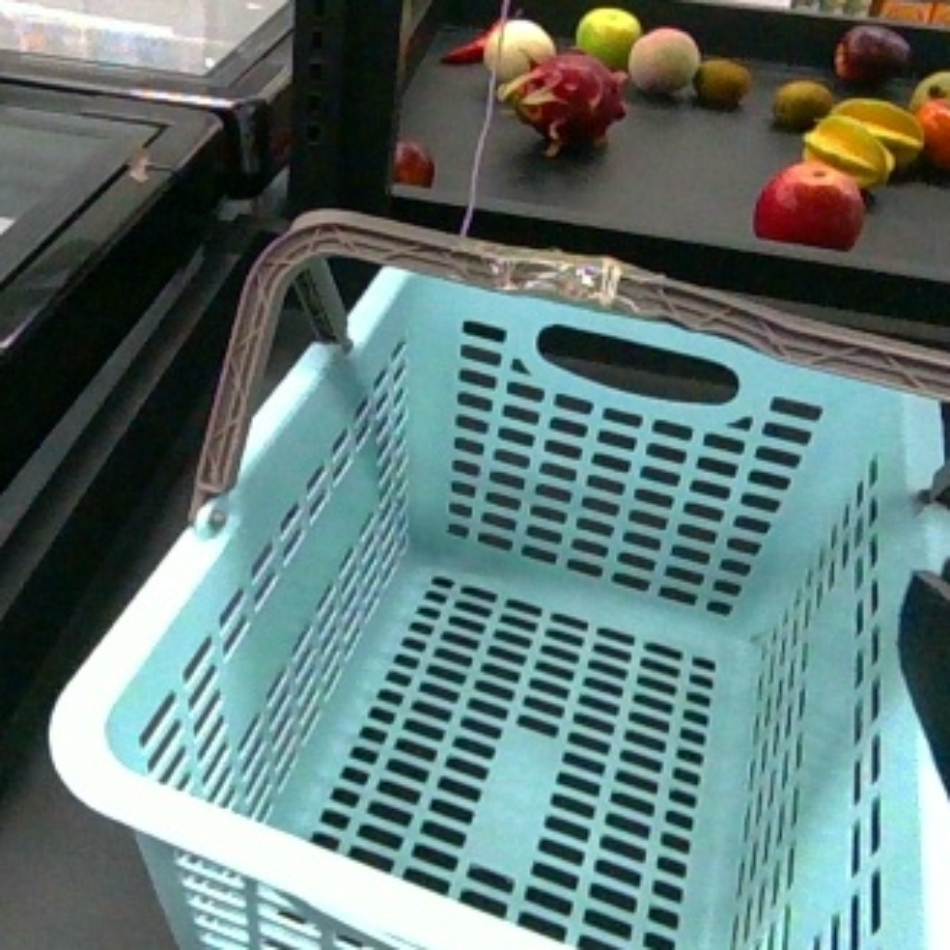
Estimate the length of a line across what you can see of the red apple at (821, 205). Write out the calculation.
True span: about 9.6 cm
Endpoints: (759, 196), (865, 212)
Apparent span = sqrt((865 - 759)^2 + (212 - 196)^2) = 107 px
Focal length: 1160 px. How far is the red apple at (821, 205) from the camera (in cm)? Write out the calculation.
Depth = focal length * true span / apparent span = 1160 * 9.6 / 107 = 104.1 cm
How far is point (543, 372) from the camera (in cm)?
65.4
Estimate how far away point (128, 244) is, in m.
0.772
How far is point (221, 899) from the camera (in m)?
0.396
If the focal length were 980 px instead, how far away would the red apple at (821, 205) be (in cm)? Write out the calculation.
Depth = focal length * true span / apparent span = 980 * 9.6 / 107 = 87.9 cm
